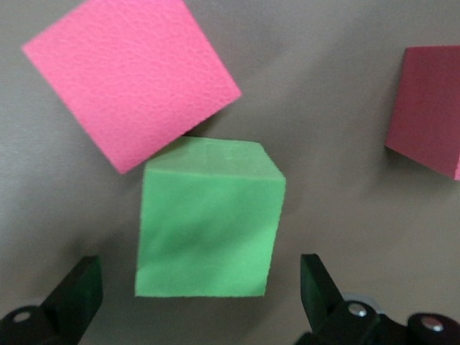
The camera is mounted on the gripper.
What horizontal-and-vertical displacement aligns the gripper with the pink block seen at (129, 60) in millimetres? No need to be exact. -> 22 left / 91 up
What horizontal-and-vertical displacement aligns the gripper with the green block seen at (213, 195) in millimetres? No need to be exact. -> 7 right / 43 up
